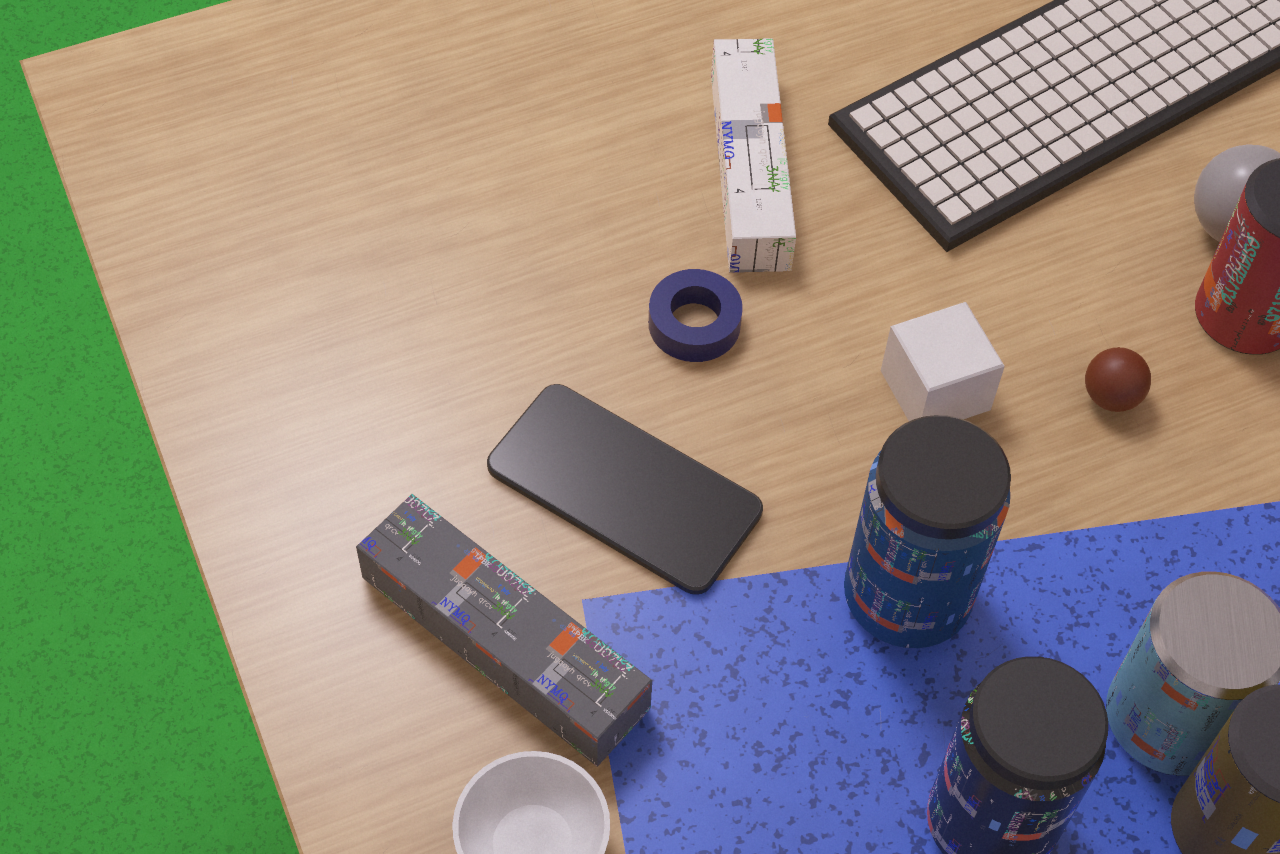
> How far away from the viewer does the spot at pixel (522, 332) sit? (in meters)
~1.24 m.
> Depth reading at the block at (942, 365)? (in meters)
~1.17 m.
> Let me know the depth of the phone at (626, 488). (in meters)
~1.17 m.
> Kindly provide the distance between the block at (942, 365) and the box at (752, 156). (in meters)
~0.20 m.
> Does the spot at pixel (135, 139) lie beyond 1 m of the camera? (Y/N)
Y.
